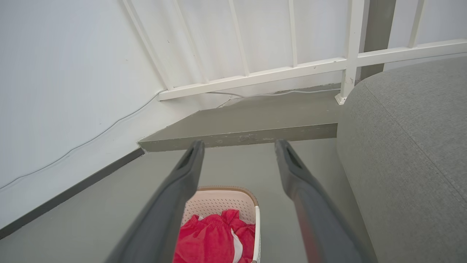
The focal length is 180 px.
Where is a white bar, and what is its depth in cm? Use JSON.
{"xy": [330, 65], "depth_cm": 66.2}
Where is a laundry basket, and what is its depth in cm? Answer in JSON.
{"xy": [214, 199], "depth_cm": 50.0}
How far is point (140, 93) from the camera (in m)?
0.830
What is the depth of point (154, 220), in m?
0.062
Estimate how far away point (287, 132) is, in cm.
71.5
